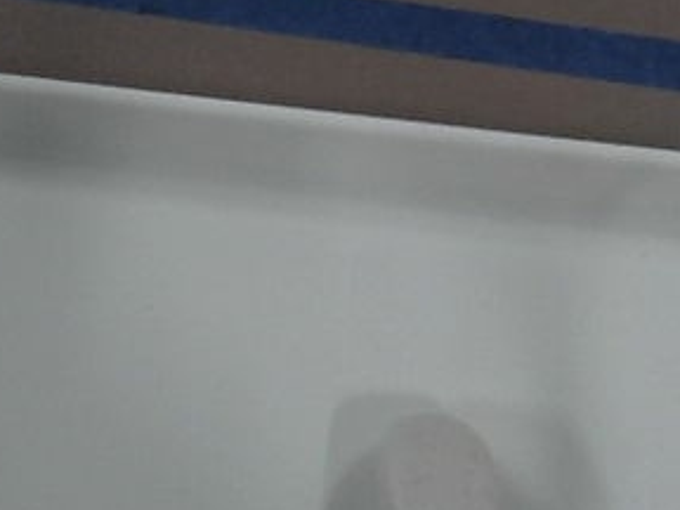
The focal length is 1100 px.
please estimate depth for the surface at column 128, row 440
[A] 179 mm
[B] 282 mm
A

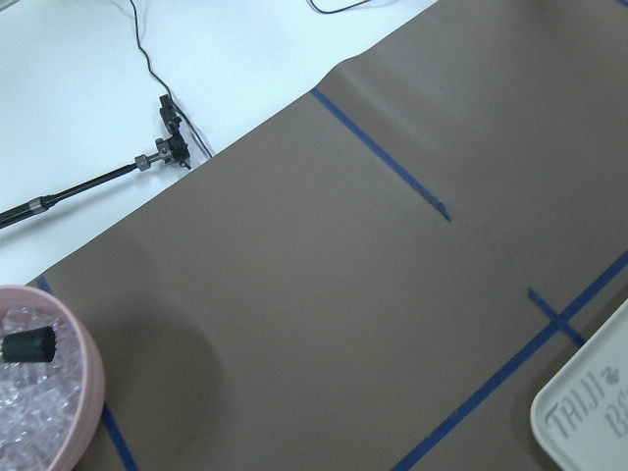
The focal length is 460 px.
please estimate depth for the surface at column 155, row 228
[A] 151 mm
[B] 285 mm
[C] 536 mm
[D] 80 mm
C

